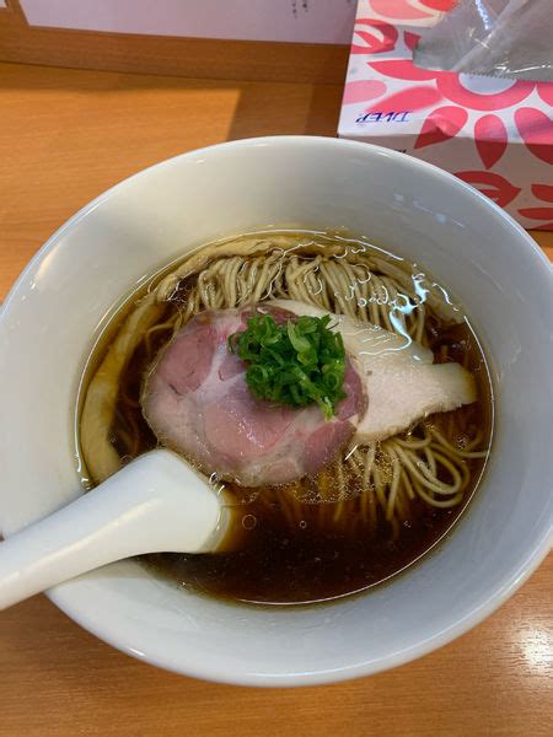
The chopped green onion width? I need it in cm. Tell me briefly.
About 4.7 centimetres.

In this image, is the rare pork slice seen at 230,410 narrower than 3 centimetres?
nope

